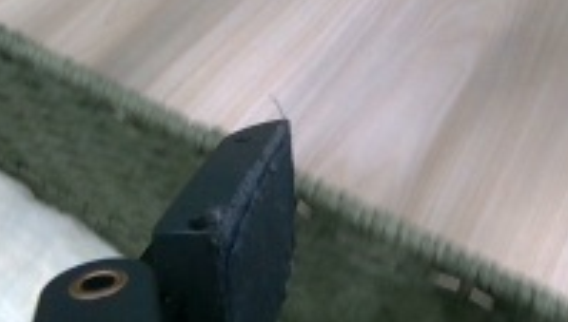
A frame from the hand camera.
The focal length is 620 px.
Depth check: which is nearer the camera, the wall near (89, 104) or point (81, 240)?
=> The wall near (89, 104).
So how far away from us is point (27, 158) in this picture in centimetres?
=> 27.6 centimeters.
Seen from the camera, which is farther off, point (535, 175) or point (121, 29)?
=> Point (121, 29).
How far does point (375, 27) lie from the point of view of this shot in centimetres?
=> 34.8 centimeters.
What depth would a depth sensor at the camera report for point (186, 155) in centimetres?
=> 18.0 centimeters.
